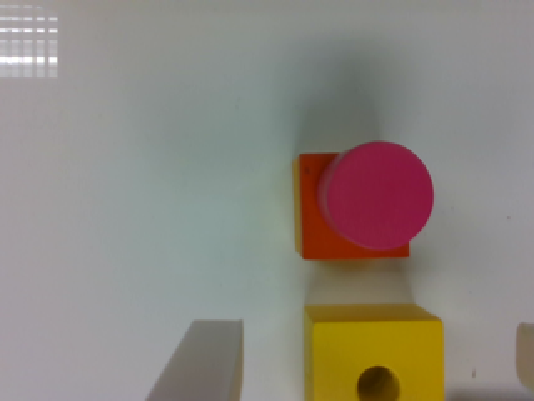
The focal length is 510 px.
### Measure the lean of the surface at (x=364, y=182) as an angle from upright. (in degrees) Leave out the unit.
87

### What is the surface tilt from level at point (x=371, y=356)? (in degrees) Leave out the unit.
2

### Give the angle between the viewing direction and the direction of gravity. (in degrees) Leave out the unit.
3

